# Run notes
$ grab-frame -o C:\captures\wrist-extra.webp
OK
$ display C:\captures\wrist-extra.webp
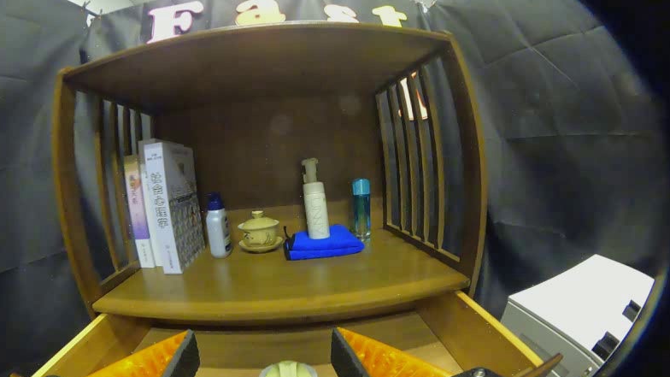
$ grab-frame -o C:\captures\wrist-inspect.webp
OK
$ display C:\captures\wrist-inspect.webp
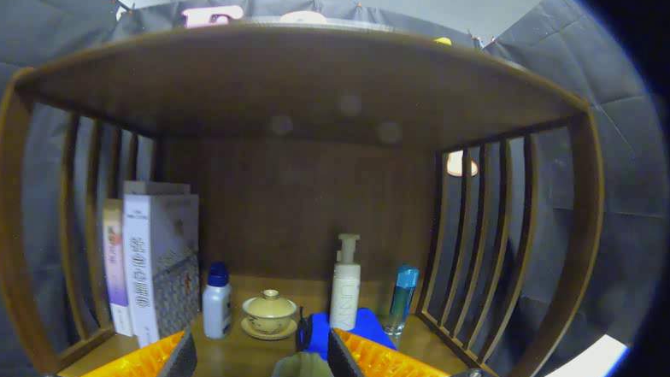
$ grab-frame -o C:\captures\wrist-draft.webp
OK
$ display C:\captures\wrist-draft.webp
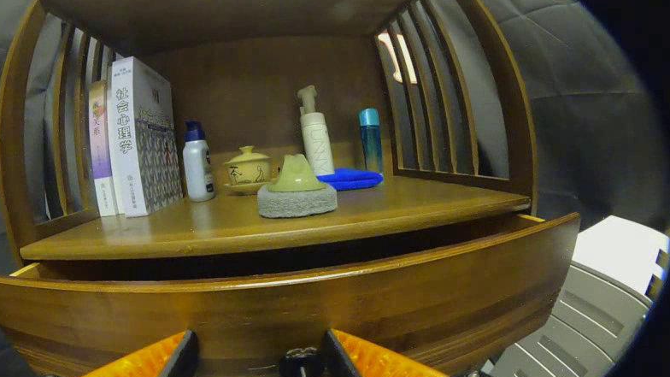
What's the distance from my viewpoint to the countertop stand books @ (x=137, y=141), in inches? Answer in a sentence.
Its depth is about 11 inches.

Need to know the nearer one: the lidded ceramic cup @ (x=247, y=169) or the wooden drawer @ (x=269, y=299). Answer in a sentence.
It's the wooden drawer.

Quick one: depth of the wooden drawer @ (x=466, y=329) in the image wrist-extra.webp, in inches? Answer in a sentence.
The depth is 12 inches.

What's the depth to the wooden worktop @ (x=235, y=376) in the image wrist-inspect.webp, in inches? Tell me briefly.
10 inches, roughly.

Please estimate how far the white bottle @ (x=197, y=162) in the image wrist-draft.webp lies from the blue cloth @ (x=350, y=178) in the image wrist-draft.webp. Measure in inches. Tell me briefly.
Best guess: 9 inches.

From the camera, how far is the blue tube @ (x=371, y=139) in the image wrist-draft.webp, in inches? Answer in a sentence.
The depth is 19 inches.

